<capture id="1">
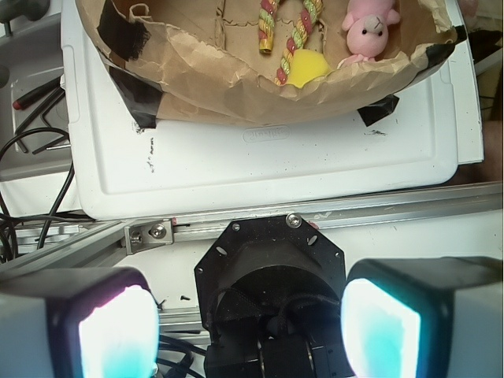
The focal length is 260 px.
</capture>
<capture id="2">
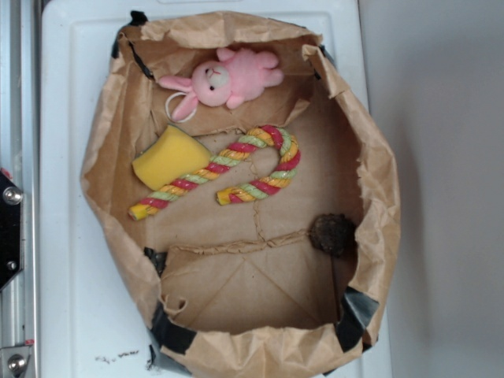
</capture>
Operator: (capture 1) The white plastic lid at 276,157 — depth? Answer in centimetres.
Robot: ~27.4 cm.
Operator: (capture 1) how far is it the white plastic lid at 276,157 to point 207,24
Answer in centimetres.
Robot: ~15.8 cm.
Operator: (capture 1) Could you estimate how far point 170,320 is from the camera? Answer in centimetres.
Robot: ~27.4 cm.
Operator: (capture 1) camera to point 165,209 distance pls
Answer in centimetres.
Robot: ~27.7 cm.
